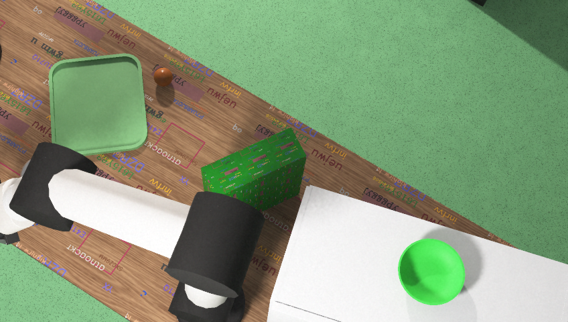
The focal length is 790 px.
Q1. Give me the range from the camera to the bowl at (431, 272). Measure in centimetres. Round it. Leave out the unit.
A1. 126

Q2. How far does the camera sit from the ball at (163, 76)? Measure in centimetres. Round it. Leave out the unit.
A2. 165

Q3. Which object has the greater depth, the box at (260, 172) or pixel (104, 75)?
A3. pixel (104, 75)

Q4. How far would I have to move to get from the ball at (163, 76) to pixel (120, 6) in a straight line? Measure in centimetres. Round it. Leave out the unit.
A4. 107

Q5. What's the z-distance of pixel (497, 63) from the camera? Measure in centimetres. Round it. Leave out the unit.
A5. 261

Q6. Could you tell me how far apart the bowl at (431, 272) and the tray at (98, 104) really are? Measure in centimetres. Round it. Leave out the unit.
A6. 80

Q7. Give me the range from the camera to the tray at (98, 104). Measure in centimetres. Round it. Leave out the unit.
A7. 166

